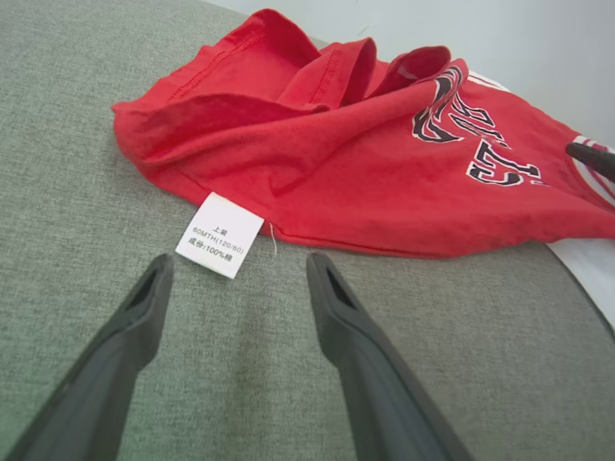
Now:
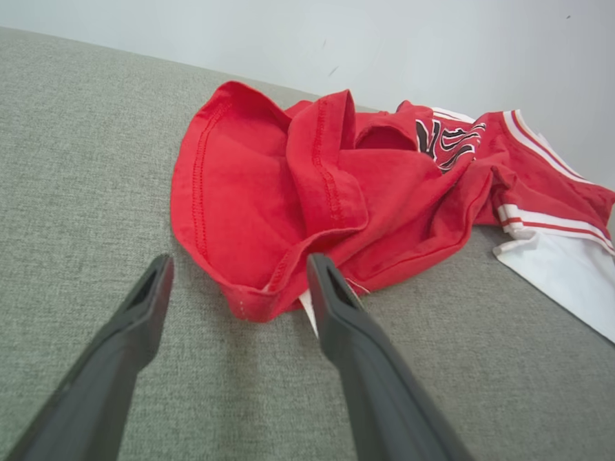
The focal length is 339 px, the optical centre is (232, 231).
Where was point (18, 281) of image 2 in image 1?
[55, 166]
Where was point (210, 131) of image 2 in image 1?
[236, 57]
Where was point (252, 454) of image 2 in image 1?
[272, 342]
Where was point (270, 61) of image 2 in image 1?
[300, 14]
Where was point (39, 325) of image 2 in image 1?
[76, 206]
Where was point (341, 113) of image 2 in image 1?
moved
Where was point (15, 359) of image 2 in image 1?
[52, 232]
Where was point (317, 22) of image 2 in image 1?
out of view
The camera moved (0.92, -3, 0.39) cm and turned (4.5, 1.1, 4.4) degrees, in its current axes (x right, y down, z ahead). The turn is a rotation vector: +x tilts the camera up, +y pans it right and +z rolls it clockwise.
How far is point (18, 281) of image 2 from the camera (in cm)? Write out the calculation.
Match in image 1: (55, 166)
Lens distortion: small
Corrected for the turn = (55, 166) rotated by (-4.5, -1.1, -4.4) degrees = (45, 207)
Parallax in y = 207 - 281 = -74 px
Pixels from centre = 207 - 231 = -24 px
Depth = (focal length · move down - pixels from centre · move ahead) / parallax = (339 · (-3) - (-24) · 0.39) / (-74) = (-1017 - (-9.36)) / (-74) = -1007.64 / (-74) = 13.6 cm
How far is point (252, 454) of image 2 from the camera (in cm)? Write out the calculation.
Match in image 1: (272, 342)
Lens distortion: small
Corrected for the turn = (272, 342) rotated by (-4.5, -1.1, -4.4) degrees = (276, 369)
Parallax in y = 369 - 454 = -85 px
Pixels from centre = 369 - 231 = 138 px
Depth = (focal length · move down - pixels from centre · move ahead) / parallax = (339 · (-3) - 138 · 0.39) / (-85) = (-1017 - 53.82) / (-85) = -1070.82 / (-85) = 12.6 cm
